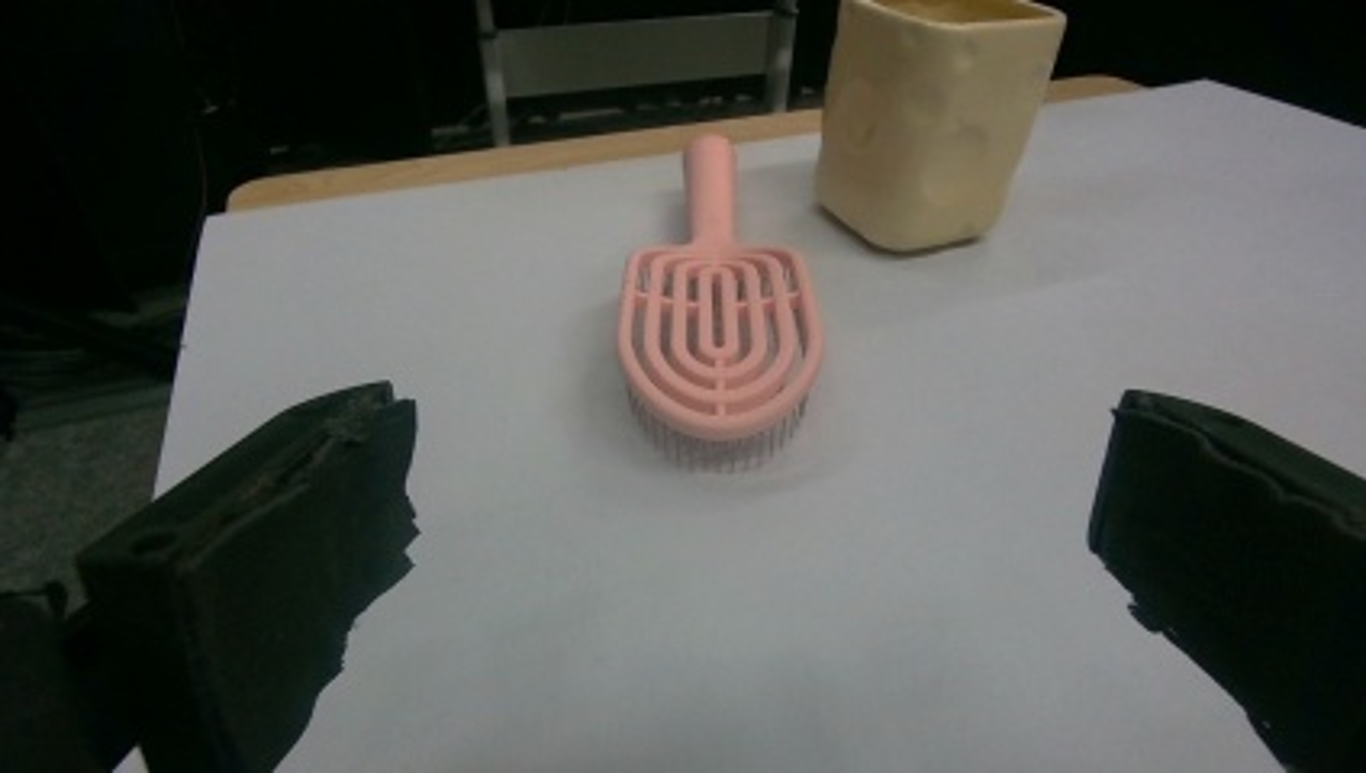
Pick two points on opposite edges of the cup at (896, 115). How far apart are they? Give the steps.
Real size ≈ 9.6 cm
Edge pixels: (827, 104), (1024, 136)
Apparent size = √((1024 − 827)² + (136 − 104)²) = 200 px
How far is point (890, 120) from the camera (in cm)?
32.3
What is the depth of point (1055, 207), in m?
0.414
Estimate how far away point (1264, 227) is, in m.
0.405
